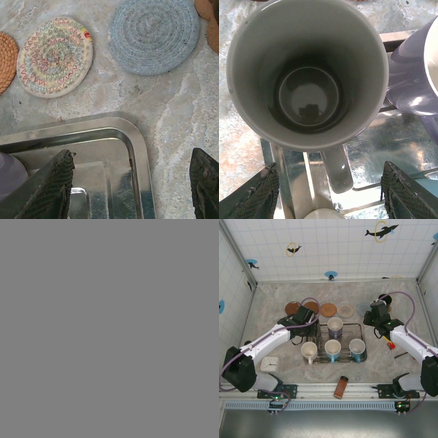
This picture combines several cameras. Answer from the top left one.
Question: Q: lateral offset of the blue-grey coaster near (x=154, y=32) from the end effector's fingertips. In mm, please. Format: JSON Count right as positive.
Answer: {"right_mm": 26}

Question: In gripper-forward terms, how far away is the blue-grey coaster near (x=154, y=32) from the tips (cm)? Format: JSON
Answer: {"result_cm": 18}

